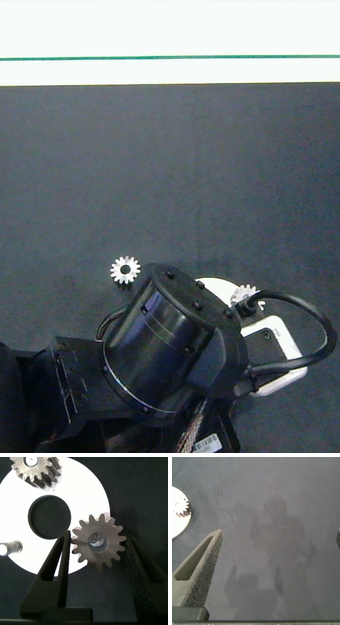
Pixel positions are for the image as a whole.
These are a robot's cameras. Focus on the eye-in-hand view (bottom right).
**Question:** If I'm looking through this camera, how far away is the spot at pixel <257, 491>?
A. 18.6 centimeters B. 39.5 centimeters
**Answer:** B

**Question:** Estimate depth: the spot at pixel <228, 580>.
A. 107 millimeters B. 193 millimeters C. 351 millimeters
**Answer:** C

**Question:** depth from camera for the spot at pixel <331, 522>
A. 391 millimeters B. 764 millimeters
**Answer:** A

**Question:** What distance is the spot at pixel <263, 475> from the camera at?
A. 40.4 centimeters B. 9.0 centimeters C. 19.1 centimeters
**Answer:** A

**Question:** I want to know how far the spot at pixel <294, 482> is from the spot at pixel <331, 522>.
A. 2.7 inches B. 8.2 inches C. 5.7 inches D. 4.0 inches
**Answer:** C

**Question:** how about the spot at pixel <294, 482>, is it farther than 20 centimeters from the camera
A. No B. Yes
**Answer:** B

